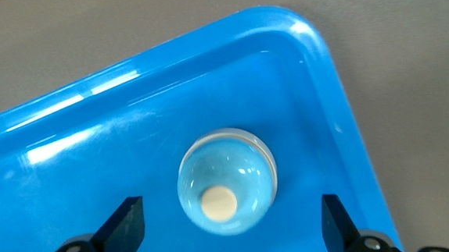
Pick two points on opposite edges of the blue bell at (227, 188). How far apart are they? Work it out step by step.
Real size ≈ 6.4 cm
Opposite edges: (227, 129), (227, 235)
Apparent size = 235 - 129 = 106 px
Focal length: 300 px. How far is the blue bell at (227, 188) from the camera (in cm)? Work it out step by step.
Distance from the camera = focal length * real size / apparent size = 300 * 6.4 / 106 = 18.1 cm
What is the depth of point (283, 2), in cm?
19.6
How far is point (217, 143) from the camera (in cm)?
18.4
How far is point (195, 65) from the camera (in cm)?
18.2
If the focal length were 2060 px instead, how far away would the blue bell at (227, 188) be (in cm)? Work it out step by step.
Distance from the camera = focal length * real size / apparent size = 2060 * 6.4 / 106 = 124.4 cm
